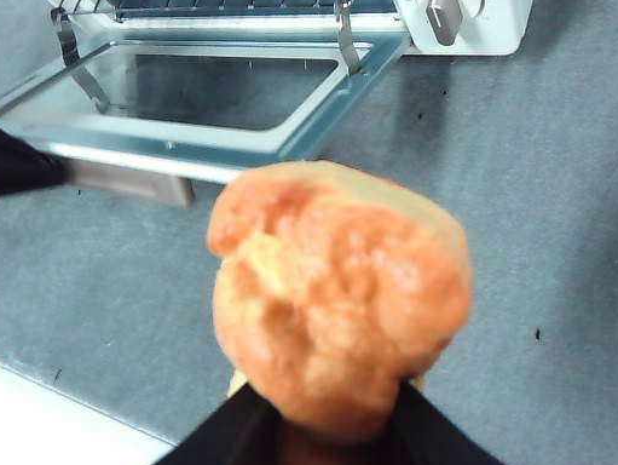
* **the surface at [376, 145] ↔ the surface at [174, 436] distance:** 24.0 cm
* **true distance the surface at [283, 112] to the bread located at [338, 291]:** 34.8 cm
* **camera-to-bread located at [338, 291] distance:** 9.0 cm
